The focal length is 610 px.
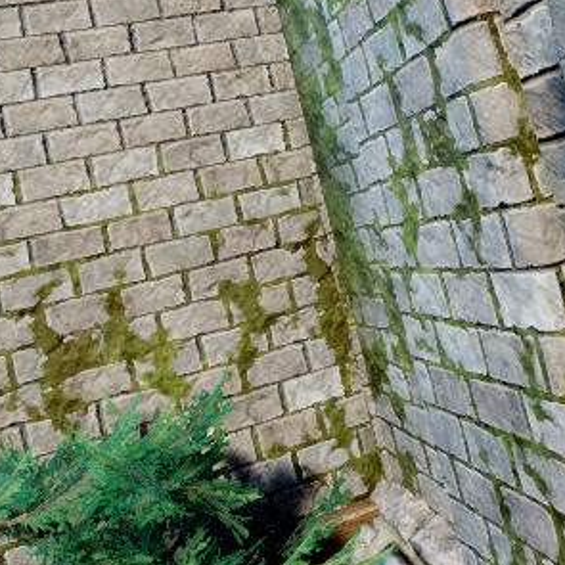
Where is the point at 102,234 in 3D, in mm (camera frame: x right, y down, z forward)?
(-1025, -288, 3453)

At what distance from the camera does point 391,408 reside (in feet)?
12.0

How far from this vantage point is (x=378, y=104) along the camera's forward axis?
2352mm

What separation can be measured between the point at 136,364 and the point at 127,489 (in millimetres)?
1330

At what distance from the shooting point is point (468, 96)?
1816 mm

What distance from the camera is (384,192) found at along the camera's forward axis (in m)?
2.52

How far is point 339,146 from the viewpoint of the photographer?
10.9 ft

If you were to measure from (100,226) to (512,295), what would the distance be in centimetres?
234

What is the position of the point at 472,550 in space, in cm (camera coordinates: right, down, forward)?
(74, 102, 269)

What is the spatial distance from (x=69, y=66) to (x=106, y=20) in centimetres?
36

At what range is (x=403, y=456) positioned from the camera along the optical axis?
3.68 metres

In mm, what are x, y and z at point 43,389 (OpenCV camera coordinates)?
(-1285, 543, 3400)

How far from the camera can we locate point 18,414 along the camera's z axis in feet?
11.1

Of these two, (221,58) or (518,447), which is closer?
(518,447)

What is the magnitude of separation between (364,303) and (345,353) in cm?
41

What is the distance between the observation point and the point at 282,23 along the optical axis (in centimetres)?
364

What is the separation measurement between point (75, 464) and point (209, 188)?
1661mm

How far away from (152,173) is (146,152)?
0.43 ft

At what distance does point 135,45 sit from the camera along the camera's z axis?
11.4 feet

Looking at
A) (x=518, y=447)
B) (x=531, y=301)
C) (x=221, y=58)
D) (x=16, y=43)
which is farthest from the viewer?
(x=221, y=58)

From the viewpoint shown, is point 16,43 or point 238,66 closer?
point 16,43

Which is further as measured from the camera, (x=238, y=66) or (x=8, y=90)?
(x=238, y=66)

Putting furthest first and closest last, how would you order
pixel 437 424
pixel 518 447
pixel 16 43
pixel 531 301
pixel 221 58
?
1. pixel 221 58
2. pixel 16 43
3. pixel 437 424
4. pixel 518 447
5. pixel 531 301
